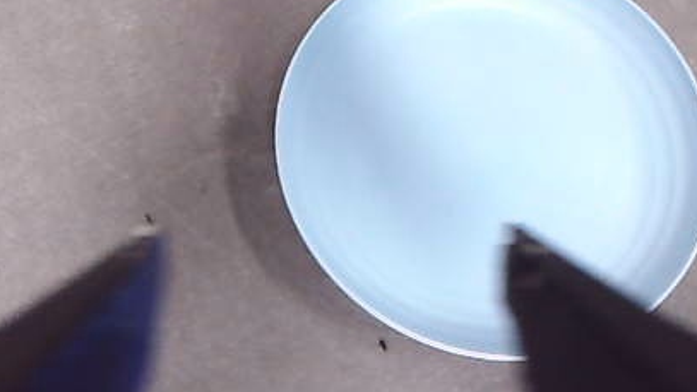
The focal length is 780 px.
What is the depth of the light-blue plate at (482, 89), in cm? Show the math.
Real size ≈ 20.0 cm
Edges: (295, 220), (691, 73)
Size in the image = √((691 − 295)² + (220 − 73)²) = 422 px
Distance = focal length × real size ÷ size in the image = 780 × 20.0 ÷ 422 = 37.0 cm
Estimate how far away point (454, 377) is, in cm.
34.4
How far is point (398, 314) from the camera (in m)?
0.336
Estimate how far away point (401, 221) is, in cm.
36.8
